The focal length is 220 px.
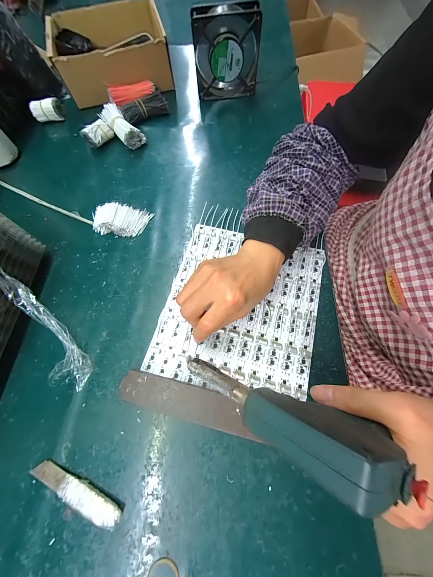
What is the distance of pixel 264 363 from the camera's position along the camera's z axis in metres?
0.264

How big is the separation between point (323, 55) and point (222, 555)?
182.3 centimetres

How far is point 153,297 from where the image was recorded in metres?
0.305

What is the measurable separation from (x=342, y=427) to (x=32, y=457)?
1.021 feet

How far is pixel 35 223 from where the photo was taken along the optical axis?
14.38 inches

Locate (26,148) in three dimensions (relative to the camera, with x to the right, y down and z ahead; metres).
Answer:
(-0.395, -0.290, 0.451)

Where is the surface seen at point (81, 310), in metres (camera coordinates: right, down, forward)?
(-0.188, 0.031, 0.302)

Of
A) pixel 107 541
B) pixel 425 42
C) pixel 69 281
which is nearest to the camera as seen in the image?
pixel 425 42

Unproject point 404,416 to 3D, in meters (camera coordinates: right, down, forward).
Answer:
(0.125, 0.085, 0.144)

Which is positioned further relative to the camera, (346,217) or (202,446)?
(346,217)

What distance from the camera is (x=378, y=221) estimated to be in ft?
0.777

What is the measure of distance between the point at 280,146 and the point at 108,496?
0.464m

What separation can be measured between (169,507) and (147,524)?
0.080 feet

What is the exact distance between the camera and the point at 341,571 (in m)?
0.194

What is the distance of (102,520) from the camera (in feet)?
0.693

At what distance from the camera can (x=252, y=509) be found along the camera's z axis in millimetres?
213

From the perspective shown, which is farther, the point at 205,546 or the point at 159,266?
the point at 159,266

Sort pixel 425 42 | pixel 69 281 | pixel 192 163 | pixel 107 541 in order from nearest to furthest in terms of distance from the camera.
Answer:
pixel 425 42
pixel 107 541
pixel 69 281
pixel 192 163

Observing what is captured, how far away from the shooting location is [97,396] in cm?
25.8

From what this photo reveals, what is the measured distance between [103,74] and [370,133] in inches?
19.69

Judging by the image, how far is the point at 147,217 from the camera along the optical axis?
0.358 m

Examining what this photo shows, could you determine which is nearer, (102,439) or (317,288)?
(102,439)

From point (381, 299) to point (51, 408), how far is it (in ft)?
1.356
